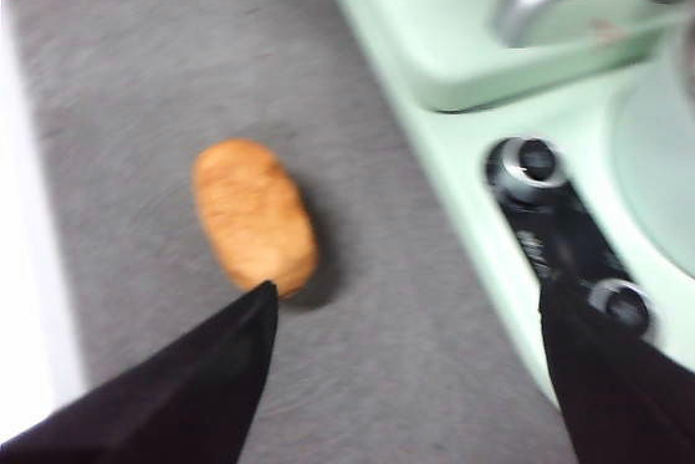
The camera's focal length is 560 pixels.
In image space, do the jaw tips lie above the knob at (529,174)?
No.
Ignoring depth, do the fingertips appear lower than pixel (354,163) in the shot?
Yes.
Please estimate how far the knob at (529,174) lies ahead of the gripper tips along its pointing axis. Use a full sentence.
Along the tool axis, the knob at (529,174) sits beyond the tool tip by 16.8 cm.
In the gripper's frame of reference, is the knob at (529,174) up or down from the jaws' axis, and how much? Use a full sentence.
For the arm to point straight at the knob at (529,174), its up/down shift in the tool frame is 4.0 cm down.
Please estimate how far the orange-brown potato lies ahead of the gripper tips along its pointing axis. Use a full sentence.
Along the tool axis, the orange-brown potato sits beyond the tool tip by 15.8 cm.
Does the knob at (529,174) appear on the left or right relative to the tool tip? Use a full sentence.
Relative to the end effector, the knob at (529,174) falls on the right.
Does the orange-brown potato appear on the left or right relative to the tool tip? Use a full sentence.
With the gripper as reference, the orange-brown potato sits to the left.
